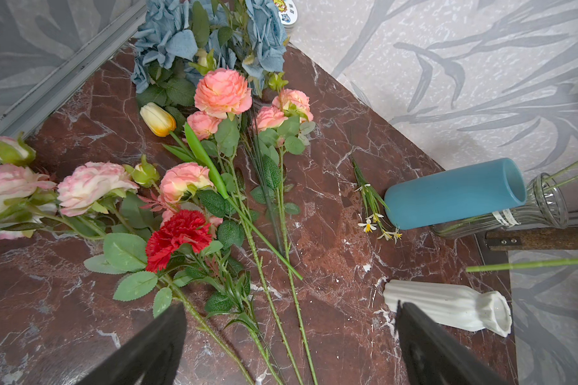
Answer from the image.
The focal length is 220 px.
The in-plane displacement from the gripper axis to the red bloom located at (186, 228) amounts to 4 inches to the left and 2 inches down.
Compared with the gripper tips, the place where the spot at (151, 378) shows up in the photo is lower.
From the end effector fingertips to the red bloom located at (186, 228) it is 7 inches.
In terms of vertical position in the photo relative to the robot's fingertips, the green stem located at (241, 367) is further down.
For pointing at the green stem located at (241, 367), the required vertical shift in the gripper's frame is down.
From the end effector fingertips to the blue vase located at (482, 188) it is 16 inches.
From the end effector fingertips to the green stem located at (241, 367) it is 11 inches.
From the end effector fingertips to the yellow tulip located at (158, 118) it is 12 inches.
